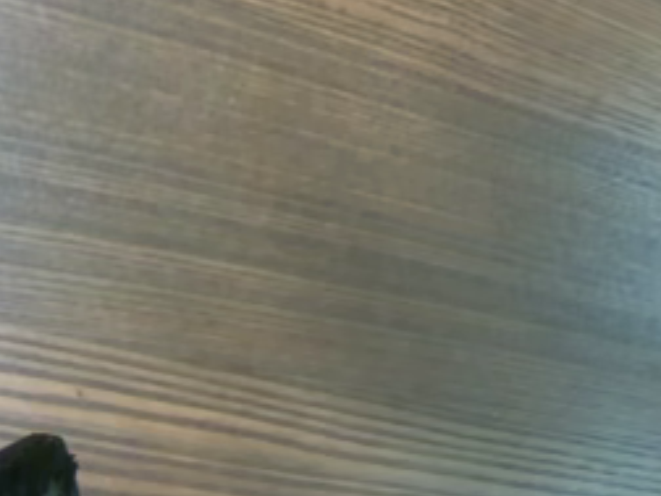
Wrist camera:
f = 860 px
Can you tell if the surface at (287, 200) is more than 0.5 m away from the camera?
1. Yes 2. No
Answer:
2.
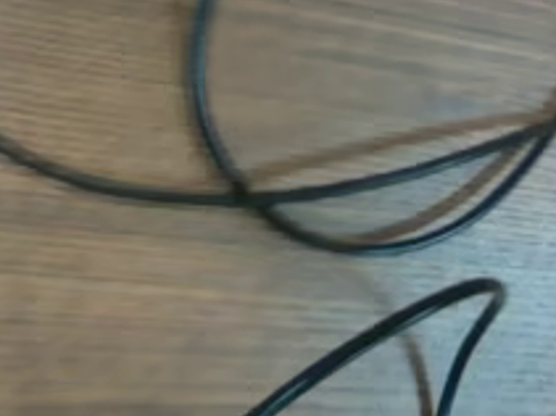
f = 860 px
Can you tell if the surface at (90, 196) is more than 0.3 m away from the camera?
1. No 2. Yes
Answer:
1.
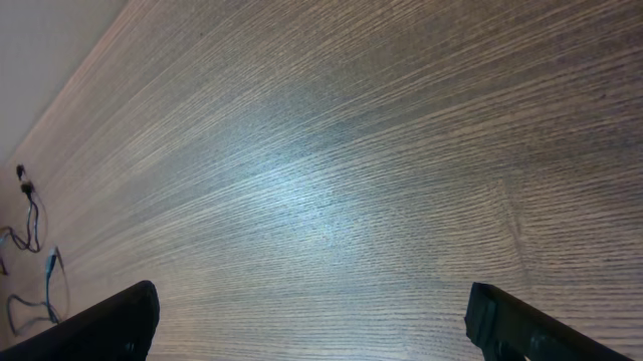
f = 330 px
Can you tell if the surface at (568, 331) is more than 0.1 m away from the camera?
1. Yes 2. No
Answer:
2.
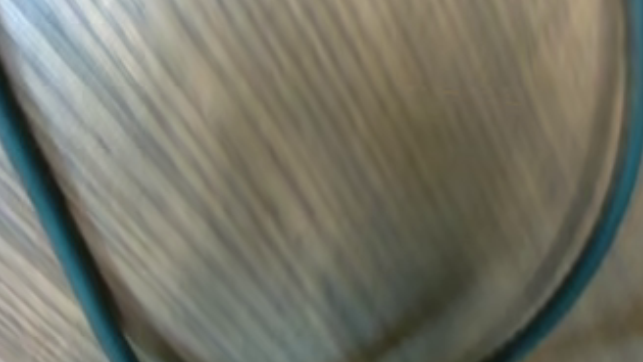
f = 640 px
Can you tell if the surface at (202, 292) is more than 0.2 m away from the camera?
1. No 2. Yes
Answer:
1.
